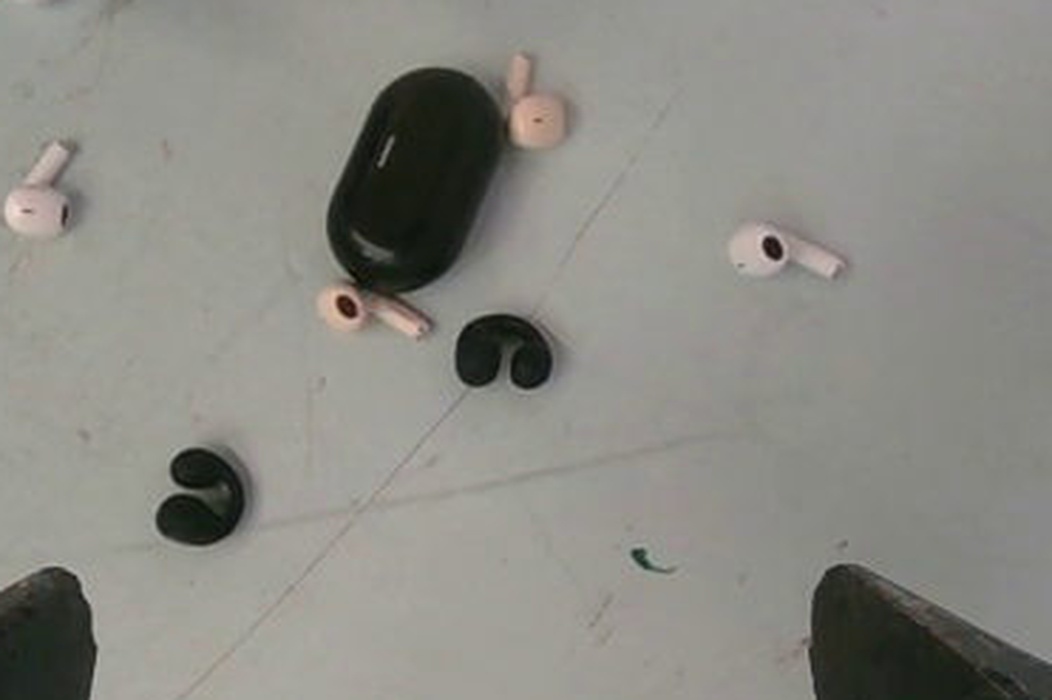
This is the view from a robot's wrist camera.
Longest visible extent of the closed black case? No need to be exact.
7 cm
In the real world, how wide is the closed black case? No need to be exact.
4 cm
